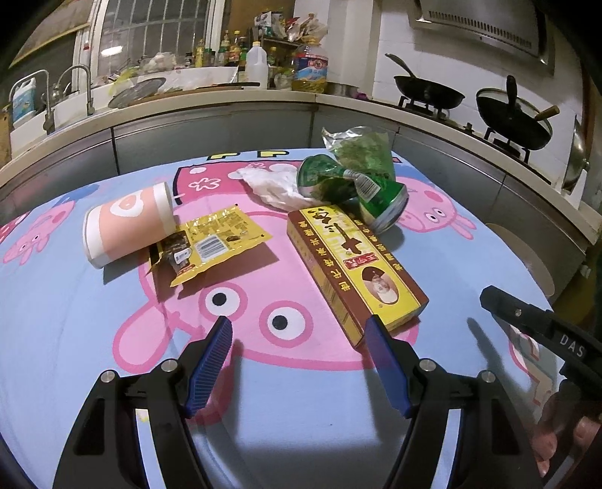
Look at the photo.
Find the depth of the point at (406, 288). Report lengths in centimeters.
The camera is 14cm from the point at (406, 288).
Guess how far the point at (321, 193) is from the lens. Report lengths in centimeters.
That's 20cm.
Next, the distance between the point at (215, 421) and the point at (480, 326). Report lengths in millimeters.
Just about 215mm.
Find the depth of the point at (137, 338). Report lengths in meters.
The point at (137, 338) sits about 0.12m away.
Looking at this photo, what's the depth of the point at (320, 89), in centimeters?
Depth: 91cm.
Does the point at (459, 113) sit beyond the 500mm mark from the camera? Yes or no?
Yes
